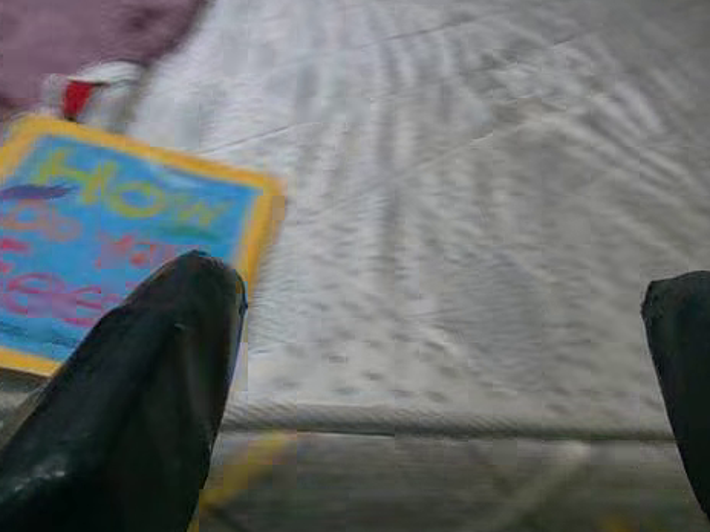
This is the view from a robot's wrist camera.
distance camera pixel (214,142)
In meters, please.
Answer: 0.456 m or so.
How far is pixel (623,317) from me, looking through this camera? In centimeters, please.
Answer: That's 37.4 cm.
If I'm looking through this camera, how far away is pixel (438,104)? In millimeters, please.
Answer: Depth: 560 mm.
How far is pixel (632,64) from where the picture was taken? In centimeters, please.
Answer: Pixel (632,64) sits about 72.4 cm away.
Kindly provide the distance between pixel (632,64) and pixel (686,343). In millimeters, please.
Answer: 743 mm or so.
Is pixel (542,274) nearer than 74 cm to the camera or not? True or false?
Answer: true
